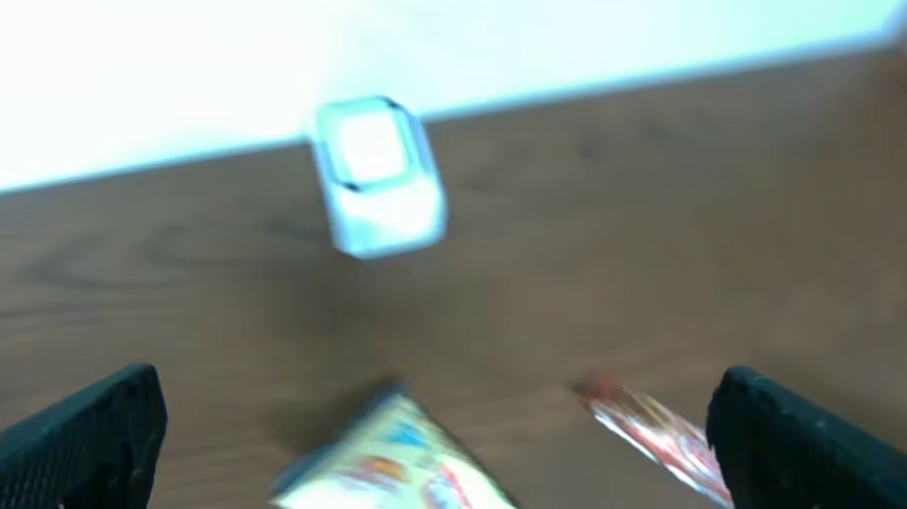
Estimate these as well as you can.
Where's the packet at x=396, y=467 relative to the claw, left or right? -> left
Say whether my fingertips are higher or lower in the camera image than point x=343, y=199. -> lower
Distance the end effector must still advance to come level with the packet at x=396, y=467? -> 16.2 cm
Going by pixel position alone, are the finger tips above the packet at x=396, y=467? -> yes
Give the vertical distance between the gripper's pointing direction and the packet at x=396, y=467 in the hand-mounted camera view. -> down 22.0 cm
